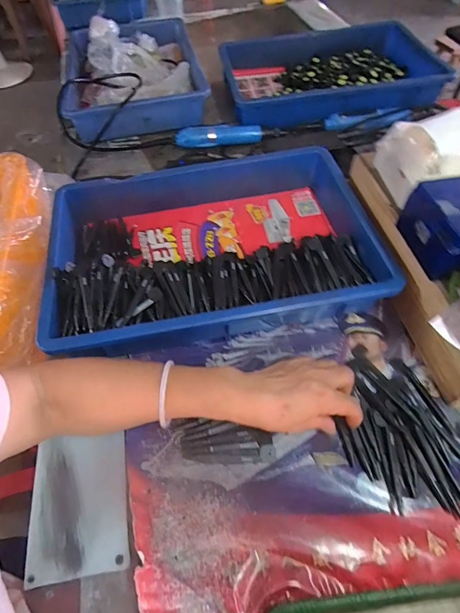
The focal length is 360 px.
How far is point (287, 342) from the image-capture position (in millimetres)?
484

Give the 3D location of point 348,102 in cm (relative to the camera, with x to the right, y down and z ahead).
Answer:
(23.2, -40.4, 70.6)

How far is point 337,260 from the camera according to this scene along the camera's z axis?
1.627 ft

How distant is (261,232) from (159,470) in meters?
0.367

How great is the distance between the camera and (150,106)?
0.679 m

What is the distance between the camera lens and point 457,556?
36.1 cm

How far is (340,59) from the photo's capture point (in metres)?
0.776

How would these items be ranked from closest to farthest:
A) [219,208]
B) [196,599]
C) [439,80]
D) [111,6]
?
1. [196,599]
2. [219,208]
3. [439,80]
4. [111,6]

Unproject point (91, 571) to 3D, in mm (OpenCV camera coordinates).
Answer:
(-129, 244, 348)

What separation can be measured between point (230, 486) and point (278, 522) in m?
0.055

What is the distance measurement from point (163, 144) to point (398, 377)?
0.569 meters

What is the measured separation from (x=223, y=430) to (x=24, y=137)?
183.3 centimetres

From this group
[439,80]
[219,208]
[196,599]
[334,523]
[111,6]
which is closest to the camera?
[196,599]

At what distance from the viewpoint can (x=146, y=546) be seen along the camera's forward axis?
0.341 m

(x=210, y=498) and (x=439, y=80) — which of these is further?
(x=439, y=80)

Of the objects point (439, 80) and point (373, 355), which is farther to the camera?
point (439, 80)

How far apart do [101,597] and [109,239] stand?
0.431 m

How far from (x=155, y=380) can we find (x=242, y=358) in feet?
0.450

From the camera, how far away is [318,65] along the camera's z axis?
79.4 centimetres

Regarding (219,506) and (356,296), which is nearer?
(219,506)

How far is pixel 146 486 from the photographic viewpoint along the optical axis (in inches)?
15.22

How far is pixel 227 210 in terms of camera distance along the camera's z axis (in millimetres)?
604

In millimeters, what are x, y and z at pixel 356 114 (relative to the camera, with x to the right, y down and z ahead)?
(243, -371, 692)
